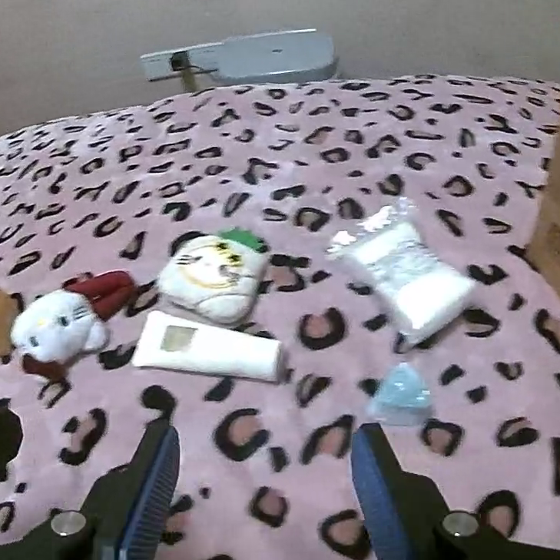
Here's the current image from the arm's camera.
Q: With the gripper camera view in mind, would the white tube be narrower than 6.8 centimetres?
[A] Yes
[B] No
A: A
Q: With the round cat-face plush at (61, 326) as reference, choose right or left: where is the white tube in the image?
[A] left
[B] right
A: B
